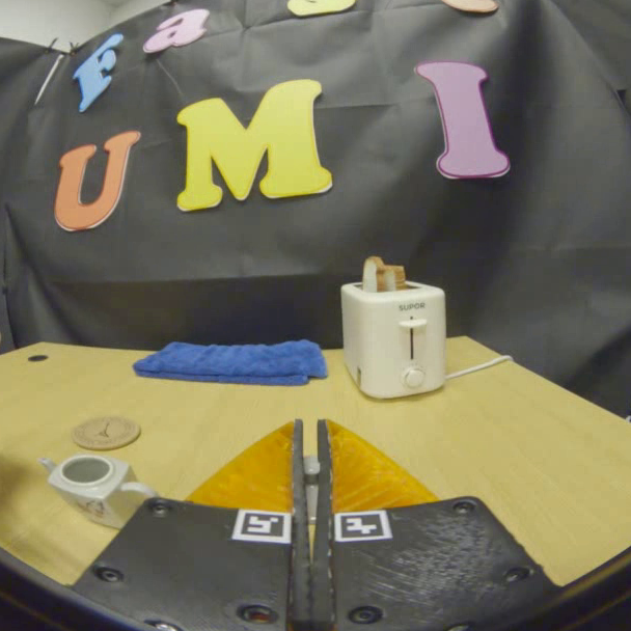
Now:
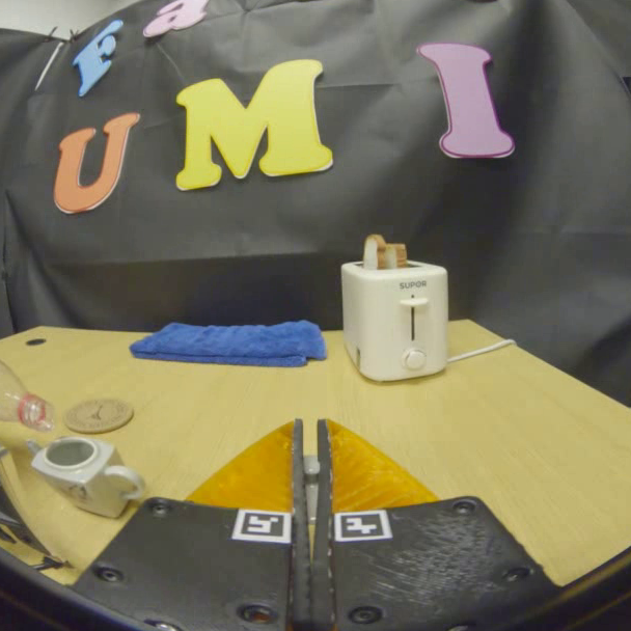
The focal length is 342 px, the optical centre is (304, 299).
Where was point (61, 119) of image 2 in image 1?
[62, 135]
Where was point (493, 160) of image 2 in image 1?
[489, 179]
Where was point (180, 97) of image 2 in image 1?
[180, 116]
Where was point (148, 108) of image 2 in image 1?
[149, 126]
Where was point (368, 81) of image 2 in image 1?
[367, 101]
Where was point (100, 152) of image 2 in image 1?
[101, 169]
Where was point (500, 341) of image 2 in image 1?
[497, 358]
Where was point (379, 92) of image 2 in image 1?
[377, 113]
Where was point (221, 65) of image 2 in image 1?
[221, 84]
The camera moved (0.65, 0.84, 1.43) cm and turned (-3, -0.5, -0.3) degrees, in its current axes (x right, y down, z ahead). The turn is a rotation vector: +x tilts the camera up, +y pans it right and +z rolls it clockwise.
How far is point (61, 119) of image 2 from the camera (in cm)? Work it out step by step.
Same point in image 1: (62, 135)
Lens distortion: too large to triangulate
Estimated depth ≈ 81.3 cm
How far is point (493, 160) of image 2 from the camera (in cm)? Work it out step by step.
Same point in image 1: (489, 179)
Lens distortion: too large to triangulate
Estimated depth ≈ 55.3 cm
